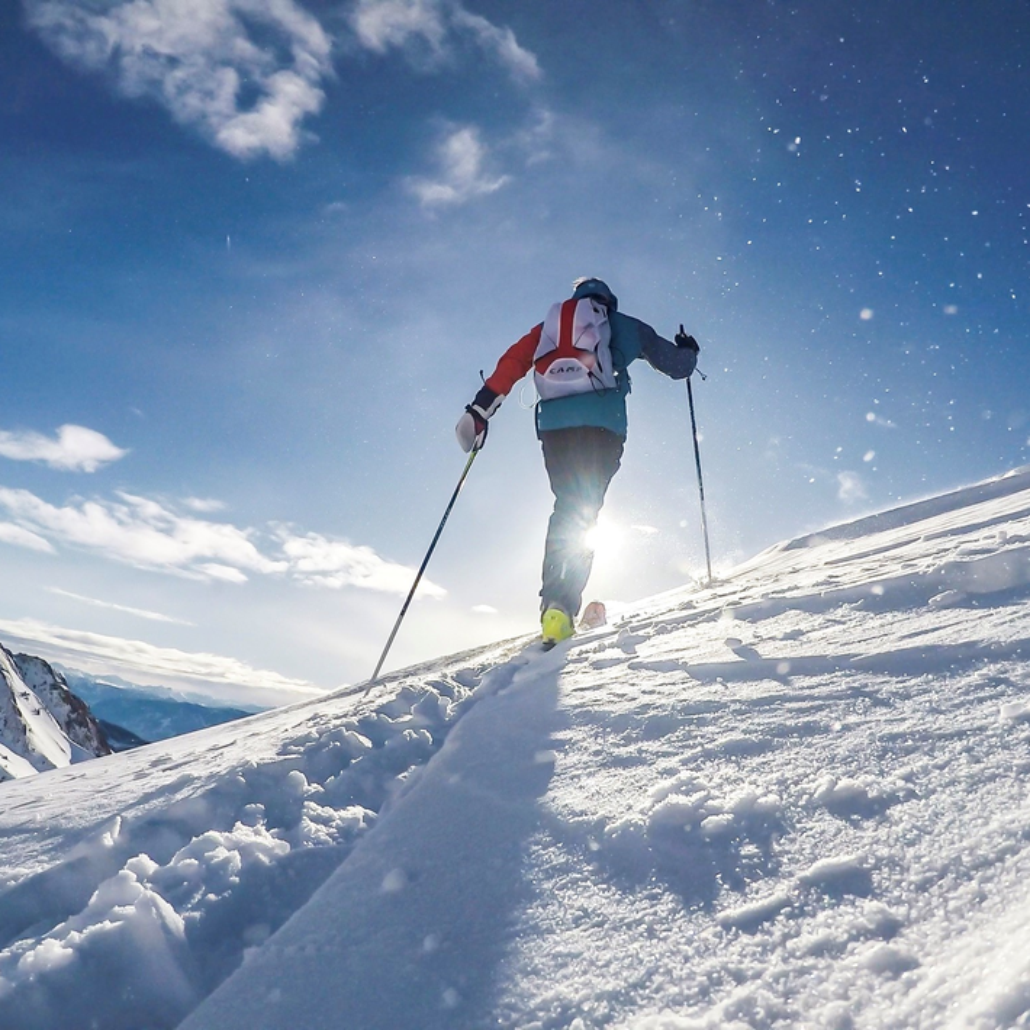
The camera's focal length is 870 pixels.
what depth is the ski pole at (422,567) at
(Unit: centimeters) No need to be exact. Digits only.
395
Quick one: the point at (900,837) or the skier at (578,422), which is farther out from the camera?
skier at (578,422)
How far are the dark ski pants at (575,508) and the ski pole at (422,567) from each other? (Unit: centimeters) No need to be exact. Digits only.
76
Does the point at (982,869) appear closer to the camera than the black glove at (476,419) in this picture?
Yep.
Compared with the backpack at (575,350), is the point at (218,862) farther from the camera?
Nope.
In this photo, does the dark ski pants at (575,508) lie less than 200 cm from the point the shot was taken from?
Nope.
